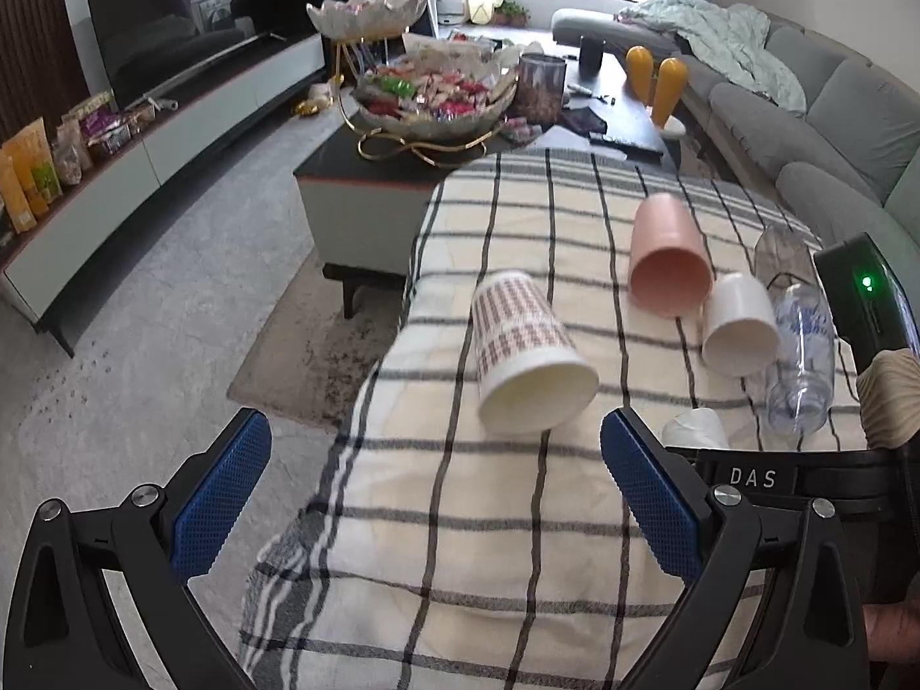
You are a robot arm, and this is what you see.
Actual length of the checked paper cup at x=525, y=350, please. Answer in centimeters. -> 10.6 cm
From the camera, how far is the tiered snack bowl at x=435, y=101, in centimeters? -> 60.5 cm
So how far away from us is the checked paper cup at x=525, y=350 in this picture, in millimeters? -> 209 mm
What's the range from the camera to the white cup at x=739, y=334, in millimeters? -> 232 mm
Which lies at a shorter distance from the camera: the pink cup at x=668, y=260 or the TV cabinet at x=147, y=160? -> the pink cup
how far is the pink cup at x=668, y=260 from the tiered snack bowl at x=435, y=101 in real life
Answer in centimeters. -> 47.5 cm
